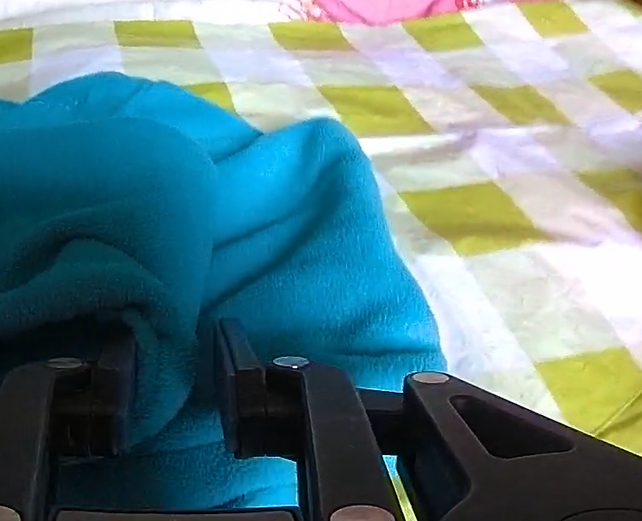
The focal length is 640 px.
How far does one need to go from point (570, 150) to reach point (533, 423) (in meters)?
0.299

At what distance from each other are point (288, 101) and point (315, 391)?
0.271 metres

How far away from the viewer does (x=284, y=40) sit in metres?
0.421

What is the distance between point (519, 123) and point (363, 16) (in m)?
0.179

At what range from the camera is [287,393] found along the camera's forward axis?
0.097m

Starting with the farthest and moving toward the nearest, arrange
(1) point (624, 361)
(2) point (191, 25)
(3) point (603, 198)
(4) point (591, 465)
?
(2) point (191, 25) > (3) point (603, 198) > (1) point (624, 361) > (4) point (591, 465)

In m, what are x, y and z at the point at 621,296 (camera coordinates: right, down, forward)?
(0.129, 0.018, 0.251)

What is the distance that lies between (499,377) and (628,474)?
0.441ft

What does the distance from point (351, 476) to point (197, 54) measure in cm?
34.5

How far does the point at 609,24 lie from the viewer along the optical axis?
0.486 m

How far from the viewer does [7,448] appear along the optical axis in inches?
2.64

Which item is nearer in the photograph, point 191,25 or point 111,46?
point 111,46

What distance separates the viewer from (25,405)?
0.078m

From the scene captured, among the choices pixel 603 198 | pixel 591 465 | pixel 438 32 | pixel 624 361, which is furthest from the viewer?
pixel 438 32

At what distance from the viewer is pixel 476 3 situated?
49.8cm

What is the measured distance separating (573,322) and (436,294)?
0.057 m

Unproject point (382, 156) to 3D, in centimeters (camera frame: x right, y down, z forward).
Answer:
(3.1, -5.0, 31.2)

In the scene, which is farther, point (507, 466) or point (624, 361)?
point (624, 361)

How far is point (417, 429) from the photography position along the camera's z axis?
0.087 metres

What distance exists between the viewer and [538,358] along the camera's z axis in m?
0.211

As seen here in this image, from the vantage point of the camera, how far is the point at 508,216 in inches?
11.03

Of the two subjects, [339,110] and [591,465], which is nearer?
[591,465]

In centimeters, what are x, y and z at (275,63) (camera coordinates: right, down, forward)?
(-2.6, -12.0, 37.9)
